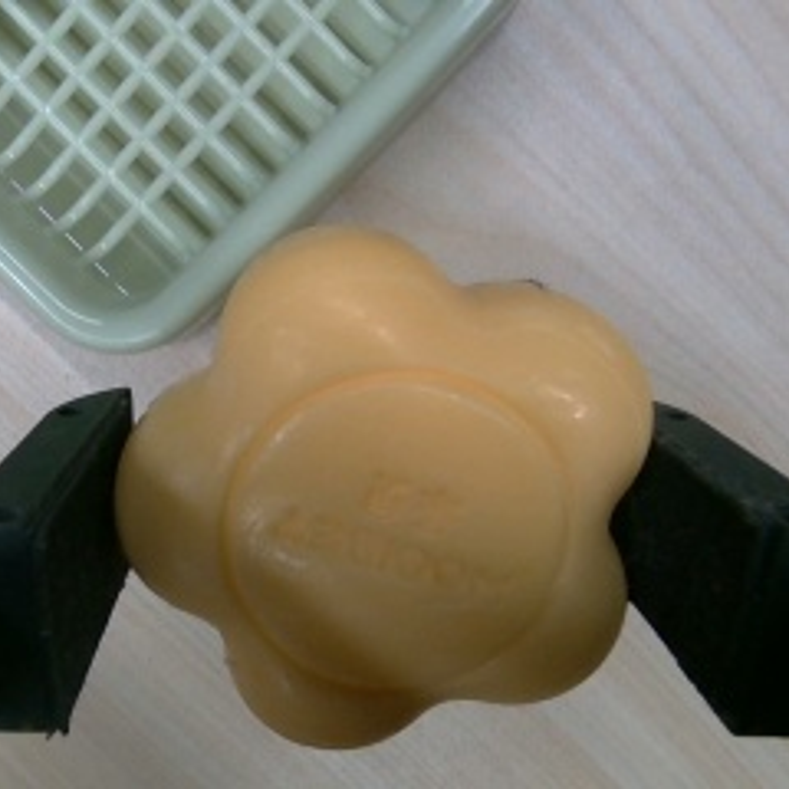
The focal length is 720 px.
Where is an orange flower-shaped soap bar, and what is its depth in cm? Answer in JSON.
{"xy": [376, 475], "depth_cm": 7.3}
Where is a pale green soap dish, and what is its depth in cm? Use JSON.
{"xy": [119, 136], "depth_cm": 14.8}
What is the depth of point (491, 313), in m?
0.077
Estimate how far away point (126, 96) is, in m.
0.143
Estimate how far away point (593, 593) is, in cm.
8.0
